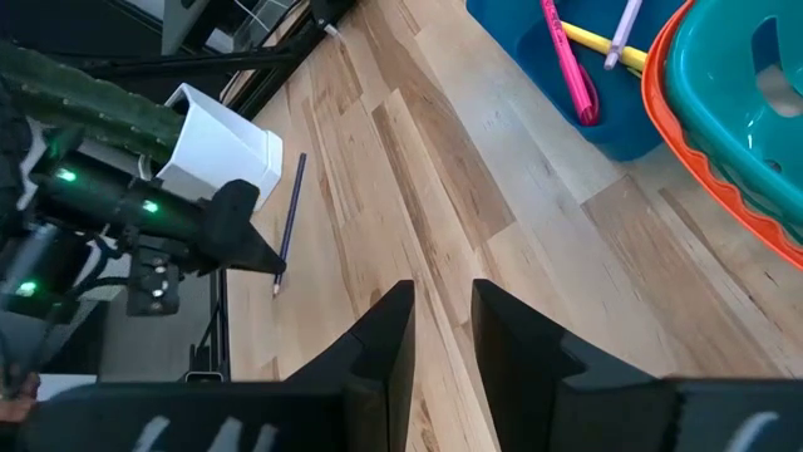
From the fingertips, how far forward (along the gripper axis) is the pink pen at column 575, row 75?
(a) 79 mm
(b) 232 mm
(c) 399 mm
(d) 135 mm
(b)
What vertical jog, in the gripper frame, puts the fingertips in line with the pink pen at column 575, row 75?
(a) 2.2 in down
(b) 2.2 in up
(b)
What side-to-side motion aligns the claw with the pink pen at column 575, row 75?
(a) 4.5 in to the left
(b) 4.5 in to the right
(b)
